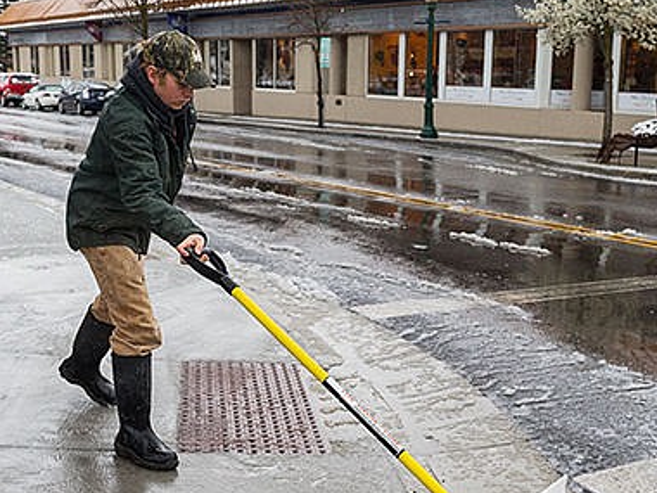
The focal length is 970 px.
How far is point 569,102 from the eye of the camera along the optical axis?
2665 centimetres

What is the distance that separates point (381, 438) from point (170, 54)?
72.4 inches

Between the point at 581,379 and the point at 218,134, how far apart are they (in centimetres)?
2384

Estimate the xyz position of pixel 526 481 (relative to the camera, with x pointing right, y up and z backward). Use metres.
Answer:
(0.87, -1.04, -4.21)

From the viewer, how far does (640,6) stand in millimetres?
19634

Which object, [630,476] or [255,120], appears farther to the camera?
[255,120]

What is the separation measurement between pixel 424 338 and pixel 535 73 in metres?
22.1

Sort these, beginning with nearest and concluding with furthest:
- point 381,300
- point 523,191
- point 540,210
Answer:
point 381,300, point 540,210, point 523,191

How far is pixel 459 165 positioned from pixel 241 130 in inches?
480

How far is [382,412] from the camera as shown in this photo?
199 inches

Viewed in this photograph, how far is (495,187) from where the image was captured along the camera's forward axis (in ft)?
52.1

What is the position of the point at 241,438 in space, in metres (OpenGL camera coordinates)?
(-0.41, -0.91, -4.65)

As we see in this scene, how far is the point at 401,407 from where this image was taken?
5185 millimetres

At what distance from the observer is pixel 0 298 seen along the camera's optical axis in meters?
7.37

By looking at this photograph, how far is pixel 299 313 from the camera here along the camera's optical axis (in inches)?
282

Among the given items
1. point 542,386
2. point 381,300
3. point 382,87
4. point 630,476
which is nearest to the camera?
point 630,476

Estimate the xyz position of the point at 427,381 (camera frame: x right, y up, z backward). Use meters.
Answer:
(0.58, -0.78, -5.61)

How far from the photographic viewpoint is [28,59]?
65344 millimetres

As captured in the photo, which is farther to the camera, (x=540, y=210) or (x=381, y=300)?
(x=540, y=210)

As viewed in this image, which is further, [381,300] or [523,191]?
[523,191]

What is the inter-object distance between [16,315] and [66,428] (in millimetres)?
2342

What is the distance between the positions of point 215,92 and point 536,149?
22.5 m

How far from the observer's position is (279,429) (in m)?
4.79
